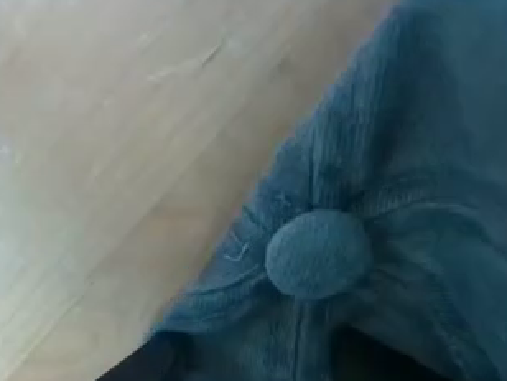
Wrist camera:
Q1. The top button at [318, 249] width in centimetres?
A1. about 1.8 cm

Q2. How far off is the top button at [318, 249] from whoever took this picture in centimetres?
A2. about 8.8 cm

